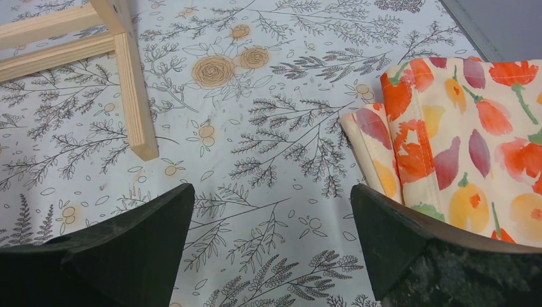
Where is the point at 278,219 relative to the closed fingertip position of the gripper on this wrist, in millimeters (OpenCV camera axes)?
(5, 25, 44)

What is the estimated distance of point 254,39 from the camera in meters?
0.272

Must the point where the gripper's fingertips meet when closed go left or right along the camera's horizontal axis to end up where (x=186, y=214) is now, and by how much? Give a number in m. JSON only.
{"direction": "left", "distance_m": 0.043}

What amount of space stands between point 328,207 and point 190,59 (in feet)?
0.616

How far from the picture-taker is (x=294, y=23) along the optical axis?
280 millimetres

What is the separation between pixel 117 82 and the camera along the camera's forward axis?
0.254 meters

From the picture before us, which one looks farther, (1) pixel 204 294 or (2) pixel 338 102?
(2) pixel 338 102

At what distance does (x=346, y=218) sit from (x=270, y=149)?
0.076 meters

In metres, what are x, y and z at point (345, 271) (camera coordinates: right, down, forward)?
(0.046, 0.074, 0.177)

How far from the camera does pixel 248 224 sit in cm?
19.2

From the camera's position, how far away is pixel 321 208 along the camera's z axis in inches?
7.69

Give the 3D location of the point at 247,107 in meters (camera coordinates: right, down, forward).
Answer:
(-0.022, -0.042, 0.236)

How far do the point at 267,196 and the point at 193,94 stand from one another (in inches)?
4.57

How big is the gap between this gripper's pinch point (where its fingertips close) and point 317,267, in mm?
67

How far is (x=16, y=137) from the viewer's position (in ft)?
0.761

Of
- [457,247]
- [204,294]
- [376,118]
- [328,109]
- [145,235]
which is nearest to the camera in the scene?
[457,247]

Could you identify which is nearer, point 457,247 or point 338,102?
point 457,247

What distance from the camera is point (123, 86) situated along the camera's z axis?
0.726 feet

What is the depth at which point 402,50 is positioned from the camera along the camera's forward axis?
258 millimetres

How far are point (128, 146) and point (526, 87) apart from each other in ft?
1.005

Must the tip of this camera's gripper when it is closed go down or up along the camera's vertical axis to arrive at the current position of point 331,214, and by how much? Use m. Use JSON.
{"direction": "down", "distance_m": 0.022}

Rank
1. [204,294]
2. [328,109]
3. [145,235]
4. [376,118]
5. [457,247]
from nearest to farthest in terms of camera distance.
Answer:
[457,247] → [145,235] → [204,294] → [376,118] → [328,109]

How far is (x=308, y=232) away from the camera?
0.188 m

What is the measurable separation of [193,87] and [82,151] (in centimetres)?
10.6

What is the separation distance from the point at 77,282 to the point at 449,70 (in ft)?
0.772

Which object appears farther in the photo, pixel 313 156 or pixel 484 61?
pixel 484 61

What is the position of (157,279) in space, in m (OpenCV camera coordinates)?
(-0.044, 0.047, 0.105)
